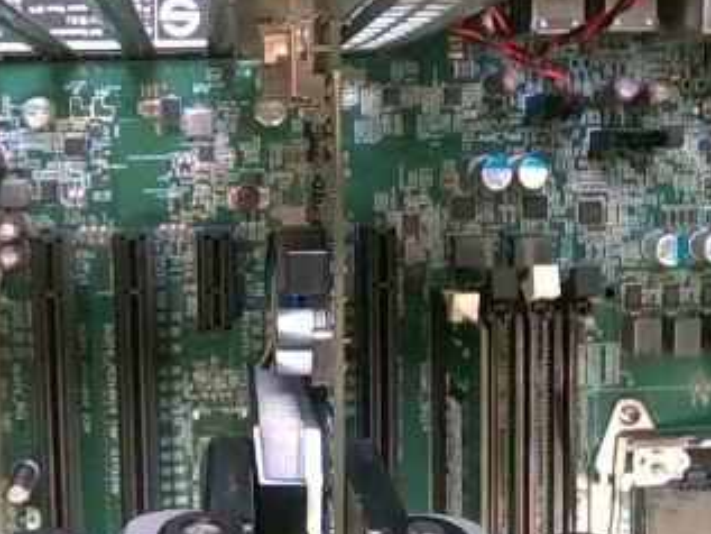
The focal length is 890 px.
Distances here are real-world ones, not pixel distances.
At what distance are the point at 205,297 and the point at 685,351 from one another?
124 millimetres

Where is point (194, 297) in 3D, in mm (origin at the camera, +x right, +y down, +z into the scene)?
(-41, 8, 224)

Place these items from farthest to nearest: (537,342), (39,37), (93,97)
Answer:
(537,342) > (93,97) > (39,37)

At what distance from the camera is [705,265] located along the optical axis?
24.6cm

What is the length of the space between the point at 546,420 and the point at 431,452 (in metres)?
0.031

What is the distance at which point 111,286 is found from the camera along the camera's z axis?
0.720 ft

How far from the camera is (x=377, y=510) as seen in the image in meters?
0.122

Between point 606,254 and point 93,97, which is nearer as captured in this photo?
point 93,97

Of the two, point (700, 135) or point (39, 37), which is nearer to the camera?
point (39, 37)

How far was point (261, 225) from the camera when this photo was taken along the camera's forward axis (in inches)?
8.84

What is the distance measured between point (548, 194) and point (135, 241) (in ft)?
0.350

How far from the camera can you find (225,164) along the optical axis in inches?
8.71

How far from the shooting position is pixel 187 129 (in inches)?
8.60

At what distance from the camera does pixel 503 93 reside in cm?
23.0

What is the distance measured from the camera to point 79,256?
0.217m

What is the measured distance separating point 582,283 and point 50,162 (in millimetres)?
133

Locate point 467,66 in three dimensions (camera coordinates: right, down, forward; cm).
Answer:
(2.8, -5.2, 22.9)
